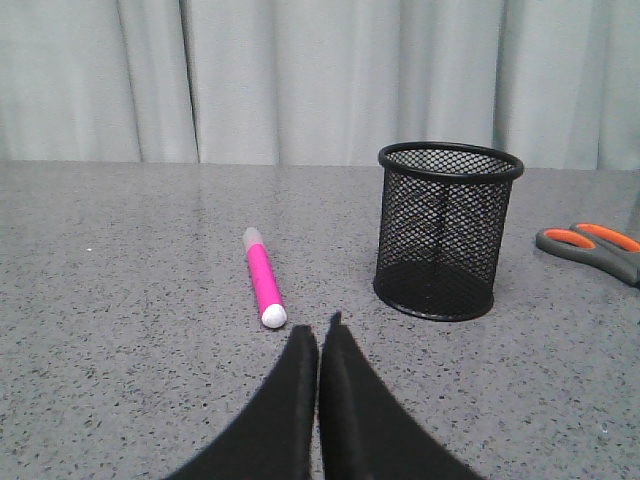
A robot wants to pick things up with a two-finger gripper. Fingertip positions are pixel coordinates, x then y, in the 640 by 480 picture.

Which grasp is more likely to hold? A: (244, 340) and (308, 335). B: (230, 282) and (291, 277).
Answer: B

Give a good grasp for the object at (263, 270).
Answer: [[234, 278], [286, 274]]

